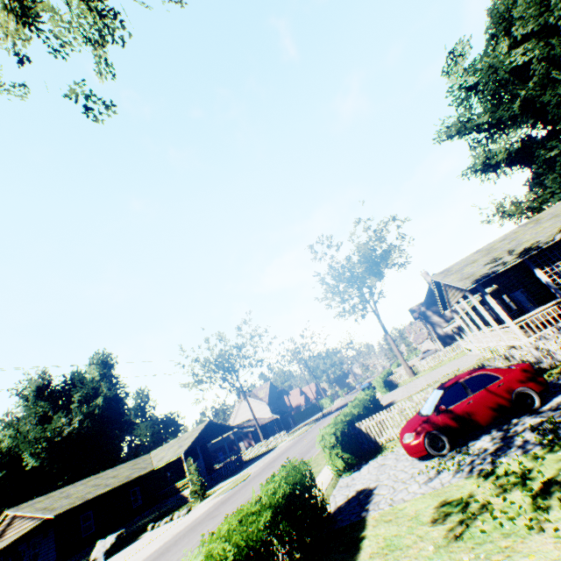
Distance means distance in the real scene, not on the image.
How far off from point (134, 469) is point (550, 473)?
38376 mm

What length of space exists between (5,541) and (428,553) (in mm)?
35202

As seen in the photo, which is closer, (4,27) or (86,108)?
(86,108)

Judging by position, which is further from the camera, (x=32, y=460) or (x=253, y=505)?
(x=32, y=460)

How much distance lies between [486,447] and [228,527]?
7.14 metres

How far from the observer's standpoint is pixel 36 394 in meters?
45.0

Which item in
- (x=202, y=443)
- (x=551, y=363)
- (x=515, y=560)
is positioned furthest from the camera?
(x=202, y=443)

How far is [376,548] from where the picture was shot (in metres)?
5.99

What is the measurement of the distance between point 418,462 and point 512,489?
403 centimetres

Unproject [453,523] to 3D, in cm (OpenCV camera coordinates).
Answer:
(340, 478, 551)

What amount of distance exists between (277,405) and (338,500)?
59.3 metres

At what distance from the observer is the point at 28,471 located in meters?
40.2

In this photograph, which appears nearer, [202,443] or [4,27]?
[4,27]

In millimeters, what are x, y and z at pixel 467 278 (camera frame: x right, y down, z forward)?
(10404, -122, 15594)

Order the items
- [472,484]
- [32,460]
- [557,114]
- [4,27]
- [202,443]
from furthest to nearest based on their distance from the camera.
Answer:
[32,460], [557,114], [202,443], [4,27], [472,484]

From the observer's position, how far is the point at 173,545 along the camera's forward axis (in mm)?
14922

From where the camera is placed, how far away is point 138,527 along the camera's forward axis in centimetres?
3014

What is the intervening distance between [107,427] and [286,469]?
171ft

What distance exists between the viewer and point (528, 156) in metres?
41.4

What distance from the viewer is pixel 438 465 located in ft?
26.7

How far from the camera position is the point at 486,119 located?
139ft

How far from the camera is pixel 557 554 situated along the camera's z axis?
12.6 feet

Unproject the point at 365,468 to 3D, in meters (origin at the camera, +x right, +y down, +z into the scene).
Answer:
(3.43, 7.55, 11.26)
